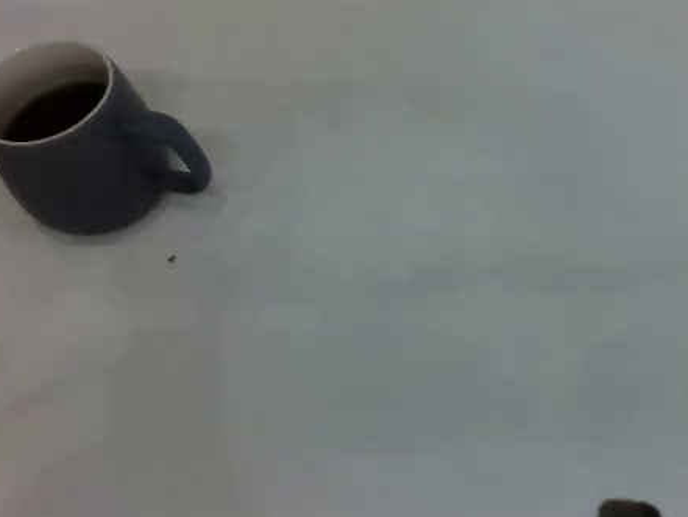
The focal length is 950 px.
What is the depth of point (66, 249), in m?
0.588
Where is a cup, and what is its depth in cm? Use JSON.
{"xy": [75, 158], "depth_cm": 53.6}
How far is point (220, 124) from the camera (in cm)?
63.3
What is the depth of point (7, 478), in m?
0.516
